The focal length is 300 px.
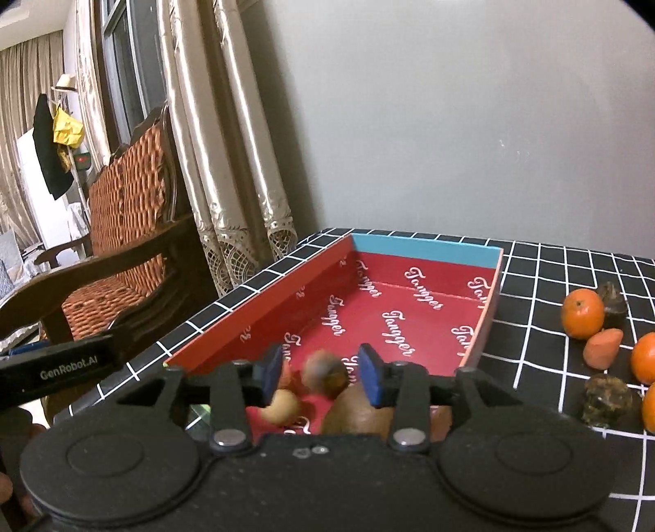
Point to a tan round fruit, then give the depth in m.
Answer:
(281, 406), 0.181 m

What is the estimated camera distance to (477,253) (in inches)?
9.64

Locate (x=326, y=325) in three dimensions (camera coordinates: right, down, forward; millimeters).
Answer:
(5, 45, 286)

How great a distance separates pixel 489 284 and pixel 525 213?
207 mm

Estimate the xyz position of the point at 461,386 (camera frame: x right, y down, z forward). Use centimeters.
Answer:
(4.0, 3.1, 7.7)

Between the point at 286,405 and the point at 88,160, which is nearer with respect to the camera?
the point at 286,405

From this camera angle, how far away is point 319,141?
544 mm

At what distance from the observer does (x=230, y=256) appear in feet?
1.94

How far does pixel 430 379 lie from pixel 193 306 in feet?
2.36

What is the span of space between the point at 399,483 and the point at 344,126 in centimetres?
54.5

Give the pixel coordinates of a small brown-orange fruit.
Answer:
(326,371)

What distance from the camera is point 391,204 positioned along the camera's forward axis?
51.0 cm

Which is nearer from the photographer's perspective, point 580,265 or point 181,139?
point 580,265

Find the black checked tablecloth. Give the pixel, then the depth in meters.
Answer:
(545,270), 0.284 meters

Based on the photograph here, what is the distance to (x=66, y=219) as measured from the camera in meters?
1.61

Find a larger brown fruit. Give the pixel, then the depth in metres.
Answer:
(355, 415), 0.138 metres

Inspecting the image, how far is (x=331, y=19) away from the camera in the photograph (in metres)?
0.39

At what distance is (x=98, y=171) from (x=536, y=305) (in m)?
2.19

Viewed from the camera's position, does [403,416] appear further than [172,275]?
No

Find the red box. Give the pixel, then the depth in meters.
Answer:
(262, 303), 0.247 meters

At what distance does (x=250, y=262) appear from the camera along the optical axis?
1.999 ft

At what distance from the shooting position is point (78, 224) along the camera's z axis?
164.9 centimetres
